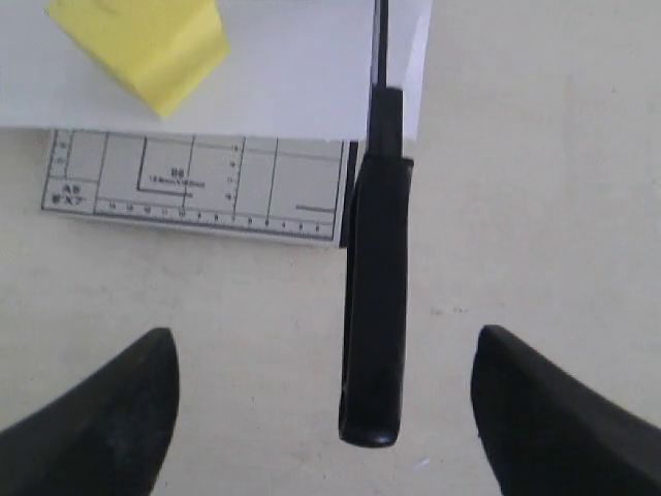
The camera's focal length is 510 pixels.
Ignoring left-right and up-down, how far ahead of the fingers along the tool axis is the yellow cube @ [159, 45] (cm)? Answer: about 16.6cm
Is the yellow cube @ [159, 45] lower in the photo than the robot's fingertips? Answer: no
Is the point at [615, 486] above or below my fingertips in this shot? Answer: below
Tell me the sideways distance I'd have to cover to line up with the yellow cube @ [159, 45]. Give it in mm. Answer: 81mm left
